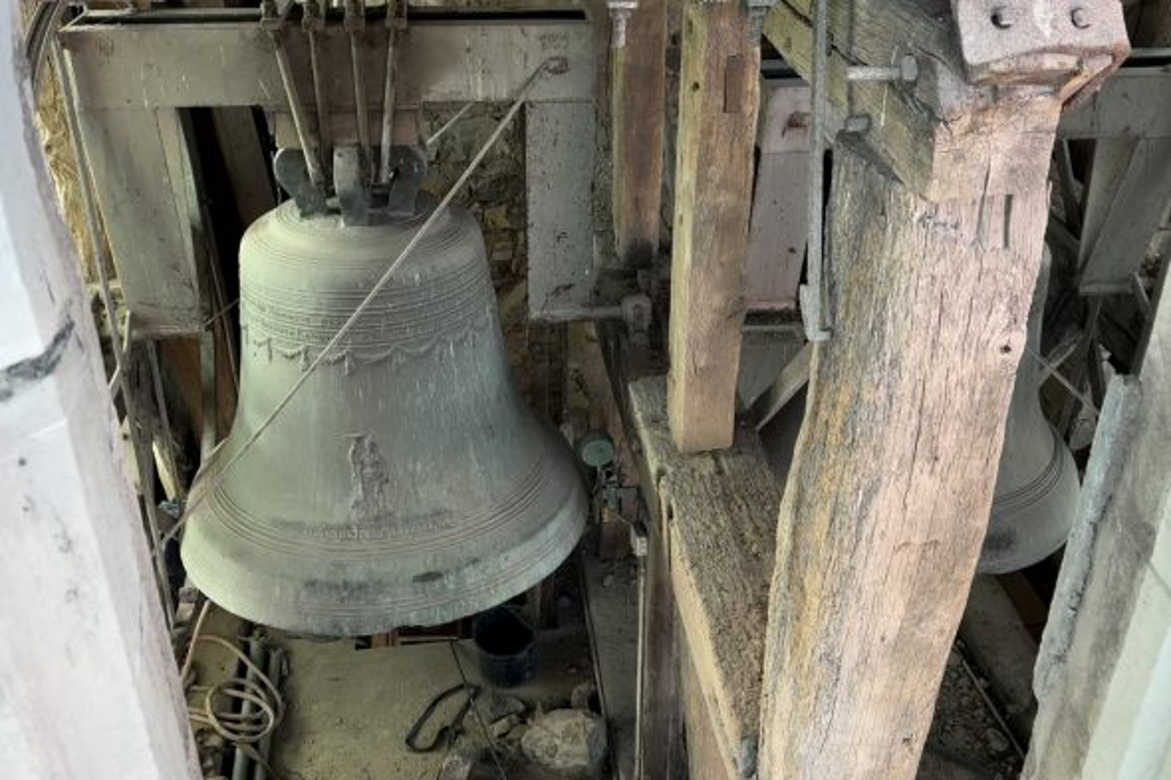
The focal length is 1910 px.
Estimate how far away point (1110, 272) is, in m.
6.218
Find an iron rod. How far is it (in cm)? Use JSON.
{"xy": [296, 110], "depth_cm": 453.3}
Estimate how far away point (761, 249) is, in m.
5.860
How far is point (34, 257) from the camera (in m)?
2.785
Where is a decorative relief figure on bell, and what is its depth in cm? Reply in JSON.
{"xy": [368, 479], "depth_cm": 483.5}
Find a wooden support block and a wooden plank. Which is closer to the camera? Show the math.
Wooden support block: pixel (717, 564), depth ~ 467.2 cm
Wooden plank: pixel (892, 467), depth ~ 354.6 cm
Depths: 354.6 < 467.2
Closer: wooden plank
